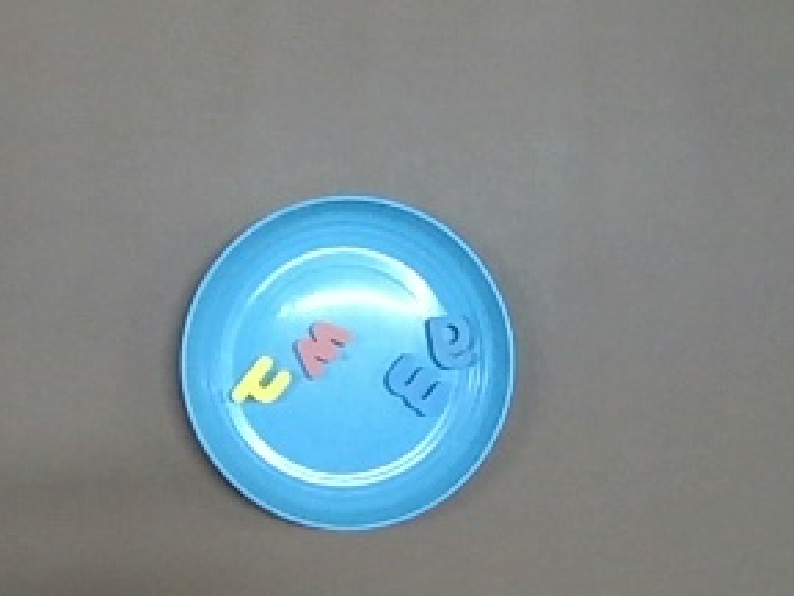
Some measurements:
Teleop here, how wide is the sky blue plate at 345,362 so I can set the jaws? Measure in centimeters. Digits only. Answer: 19.6
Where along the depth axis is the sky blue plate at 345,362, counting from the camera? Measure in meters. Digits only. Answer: 0.647
